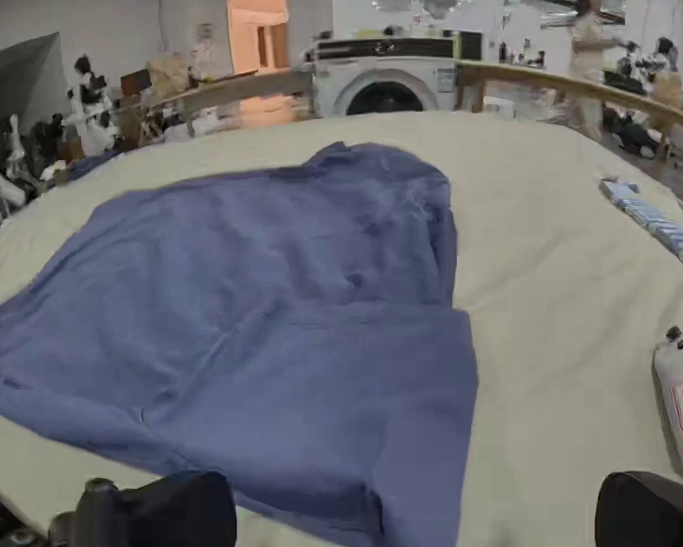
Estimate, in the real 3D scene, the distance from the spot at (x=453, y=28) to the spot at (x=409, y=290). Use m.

8.062 m.

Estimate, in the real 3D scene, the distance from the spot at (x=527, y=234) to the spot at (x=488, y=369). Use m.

0.204 m.

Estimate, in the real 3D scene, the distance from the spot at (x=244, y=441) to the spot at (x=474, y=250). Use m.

0.268 m.

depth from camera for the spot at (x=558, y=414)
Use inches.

6.5 in.

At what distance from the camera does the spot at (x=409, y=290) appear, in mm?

262 mm.

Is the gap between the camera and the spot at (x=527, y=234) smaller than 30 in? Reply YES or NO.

YES.

